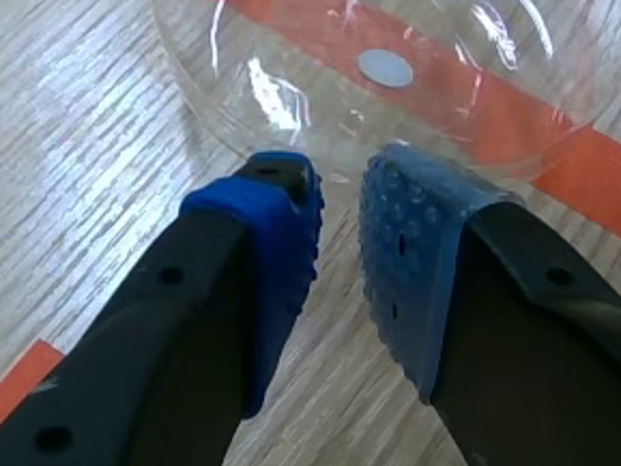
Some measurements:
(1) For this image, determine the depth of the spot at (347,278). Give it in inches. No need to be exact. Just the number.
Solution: 6
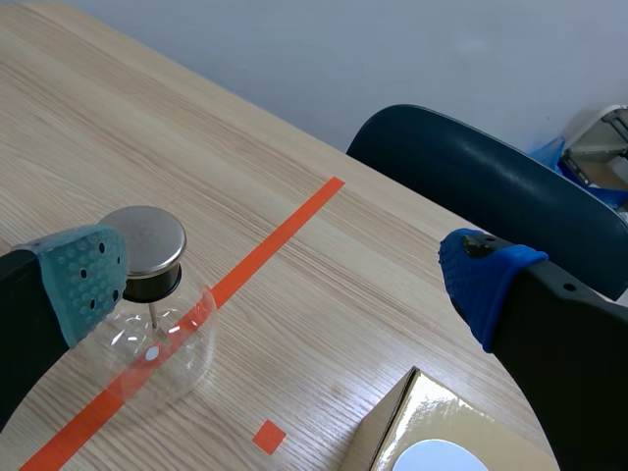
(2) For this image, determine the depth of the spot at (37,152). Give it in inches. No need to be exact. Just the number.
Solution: 17
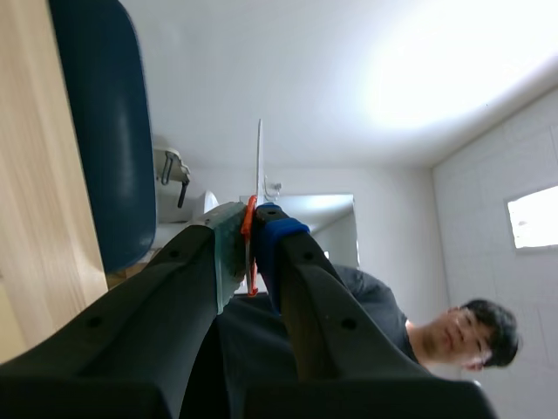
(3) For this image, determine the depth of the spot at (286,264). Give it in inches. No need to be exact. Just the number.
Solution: 3
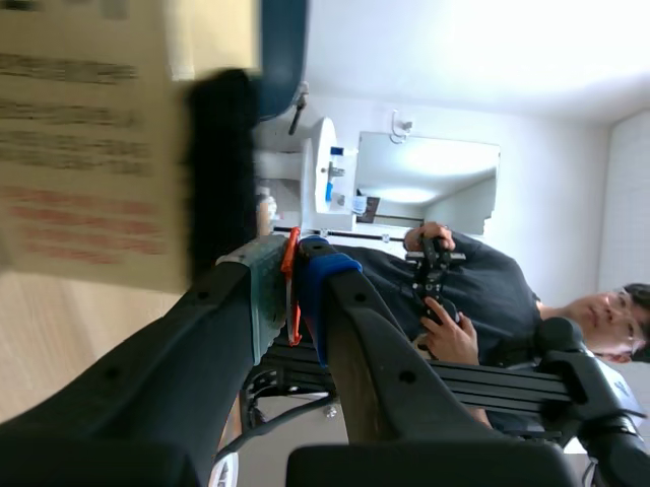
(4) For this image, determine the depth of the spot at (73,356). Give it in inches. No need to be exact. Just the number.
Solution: 10
